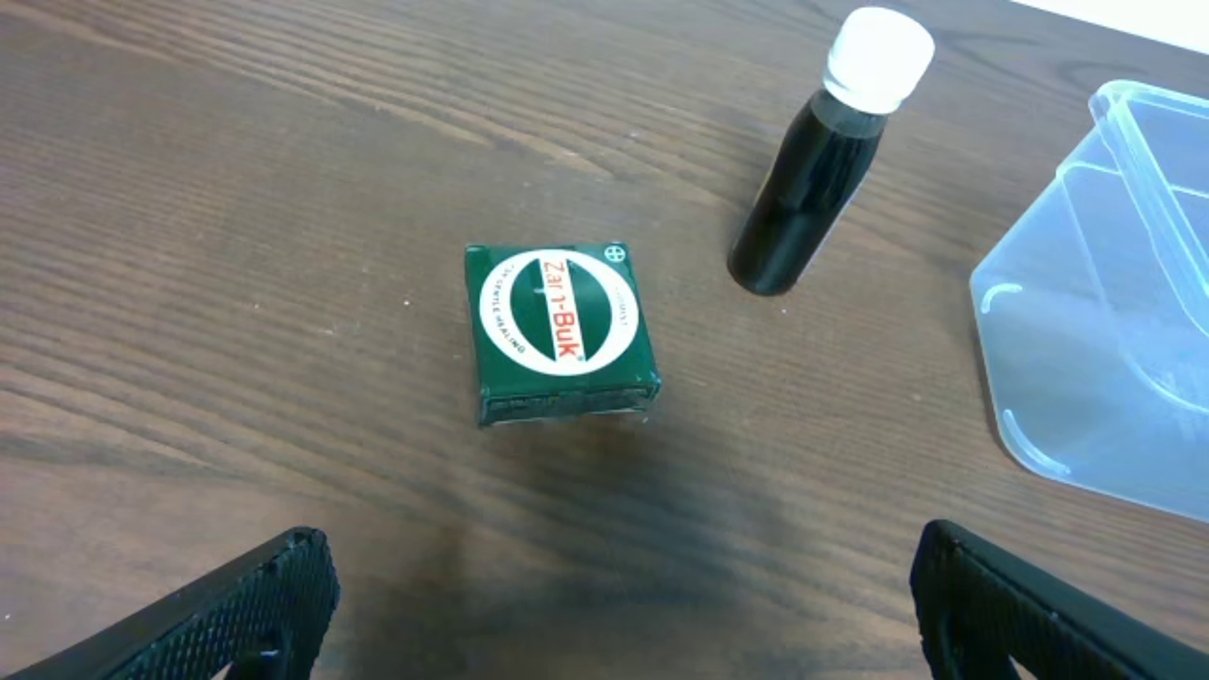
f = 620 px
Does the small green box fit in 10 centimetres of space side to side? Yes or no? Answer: yes
